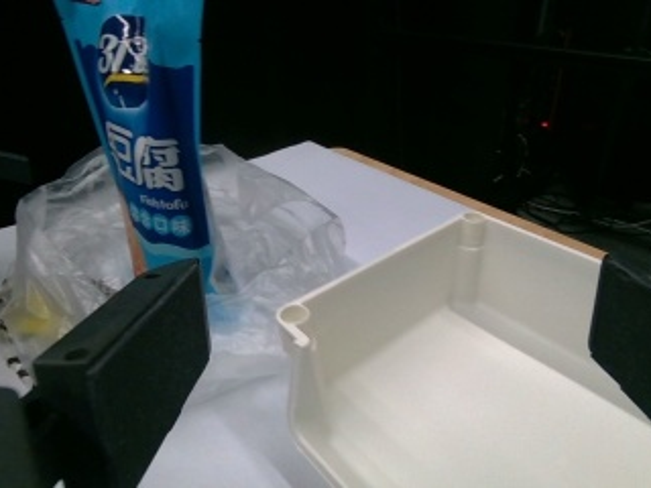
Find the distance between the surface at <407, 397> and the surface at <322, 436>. A straight line from the surface at <407, 397> to the surface at <322, 436> would be 0.065 meters long.
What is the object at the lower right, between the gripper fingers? An empty white plastic tray
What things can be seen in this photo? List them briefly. Blue snack packet, clear plastic bag, white tray, table, black gripper fingers
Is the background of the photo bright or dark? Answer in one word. Dark
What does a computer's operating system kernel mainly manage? Hardware resources, such as memory and processor time
